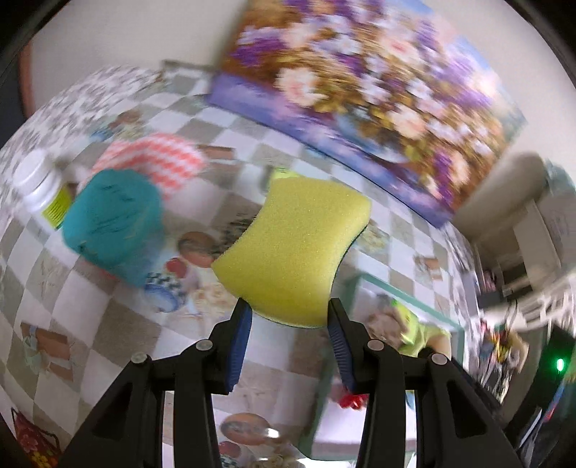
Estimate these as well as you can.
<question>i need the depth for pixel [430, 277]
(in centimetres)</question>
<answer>It's 36.5 centimetres away.</answer>
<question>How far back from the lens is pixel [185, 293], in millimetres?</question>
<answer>That's 209 millimetres.</answer>
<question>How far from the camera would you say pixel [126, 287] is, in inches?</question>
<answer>Close to 7.2 inches.</answer>
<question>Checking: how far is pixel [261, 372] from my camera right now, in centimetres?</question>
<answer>Roughly 20.1 centimetres.</answer>
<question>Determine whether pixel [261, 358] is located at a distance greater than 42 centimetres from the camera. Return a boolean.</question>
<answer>false</answer>
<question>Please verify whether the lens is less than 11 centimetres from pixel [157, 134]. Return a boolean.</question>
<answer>false</answer>
